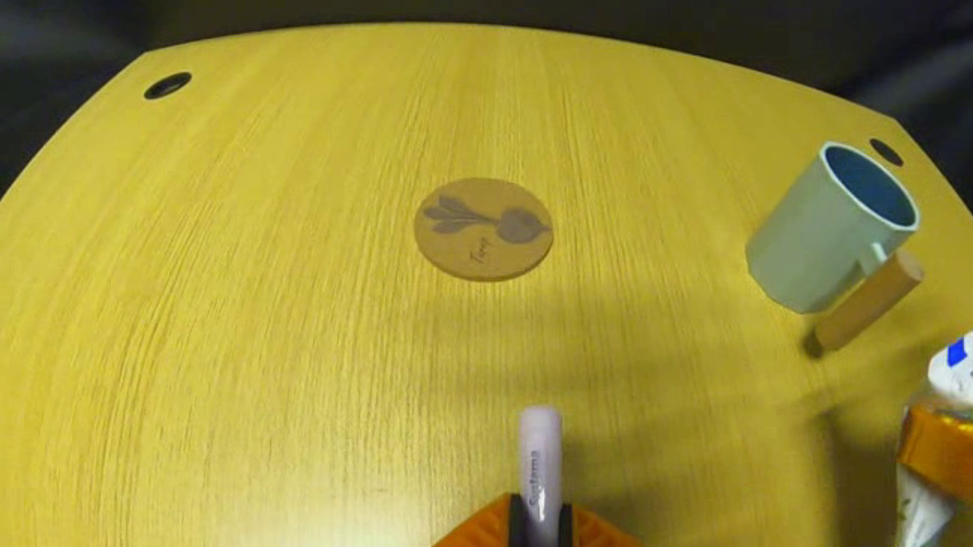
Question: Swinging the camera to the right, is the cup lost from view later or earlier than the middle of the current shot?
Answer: later

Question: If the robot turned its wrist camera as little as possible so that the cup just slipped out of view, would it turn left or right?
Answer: left

